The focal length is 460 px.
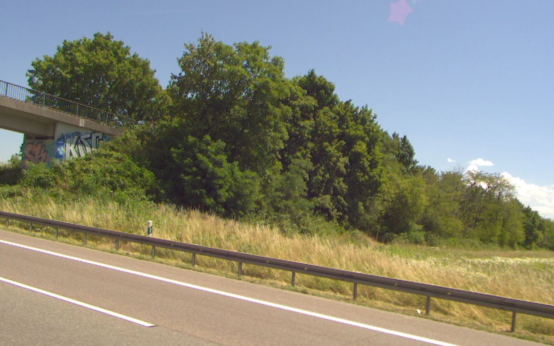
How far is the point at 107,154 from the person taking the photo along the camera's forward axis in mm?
33244

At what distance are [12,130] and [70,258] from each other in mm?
24918

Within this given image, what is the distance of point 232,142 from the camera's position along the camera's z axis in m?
35.2

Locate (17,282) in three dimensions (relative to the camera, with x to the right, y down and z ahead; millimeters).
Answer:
(-4667, 1894, 8153)

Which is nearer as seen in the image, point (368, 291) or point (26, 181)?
point (368, 291)

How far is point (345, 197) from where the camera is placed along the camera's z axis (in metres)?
44.7

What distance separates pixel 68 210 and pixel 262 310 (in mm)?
18989

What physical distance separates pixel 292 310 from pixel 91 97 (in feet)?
133

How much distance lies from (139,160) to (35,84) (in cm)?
1621

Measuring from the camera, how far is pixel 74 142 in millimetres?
34355

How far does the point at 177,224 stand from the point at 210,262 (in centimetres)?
371

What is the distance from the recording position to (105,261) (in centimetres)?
1380

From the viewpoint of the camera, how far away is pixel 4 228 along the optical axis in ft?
69.0

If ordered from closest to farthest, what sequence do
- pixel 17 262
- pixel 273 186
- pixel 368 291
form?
pixel 17 262 < pixel 368 291 < pixel 273 186

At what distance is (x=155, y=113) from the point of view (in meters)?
48.9

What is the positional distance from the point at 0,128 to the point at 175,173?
13.3 m

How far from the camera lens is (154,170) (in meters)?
32.6

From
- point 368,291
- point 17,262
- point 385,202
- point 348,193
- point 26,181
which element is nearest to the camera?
point 17,262

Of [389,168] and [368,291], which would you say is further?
[389,168]

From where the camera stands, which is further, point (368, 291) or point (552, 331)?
point (368, 291)

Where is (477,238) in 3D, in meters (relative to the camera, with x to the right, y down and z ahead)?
(32.80, 10.25, 75.43)

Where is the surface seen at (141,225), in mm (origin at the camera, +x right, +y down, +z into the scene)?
(-6590, 2444, 22384)

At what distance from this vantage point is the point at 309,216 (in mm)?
39842
